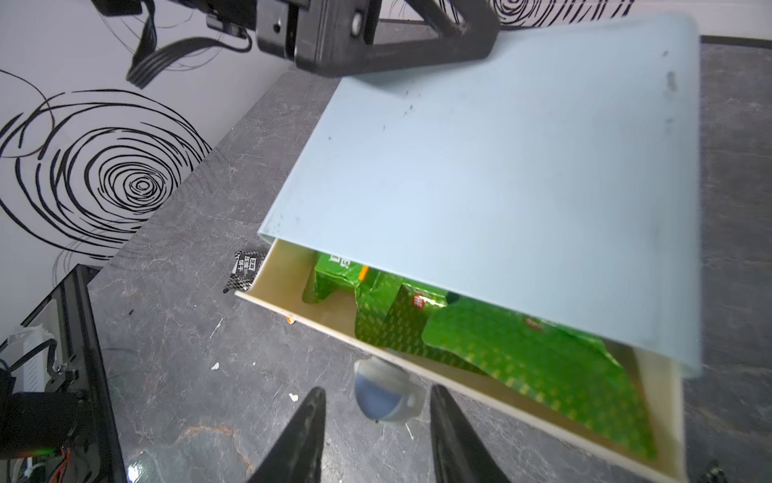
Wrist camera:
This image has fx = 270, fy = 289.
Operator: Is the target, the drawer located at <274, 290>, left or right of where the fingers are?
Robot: left
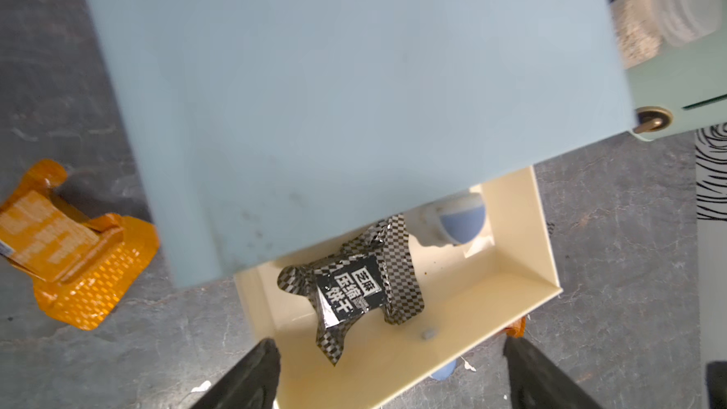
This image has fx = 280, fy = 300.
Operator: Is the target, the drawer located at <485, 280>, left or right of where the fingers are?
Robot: right
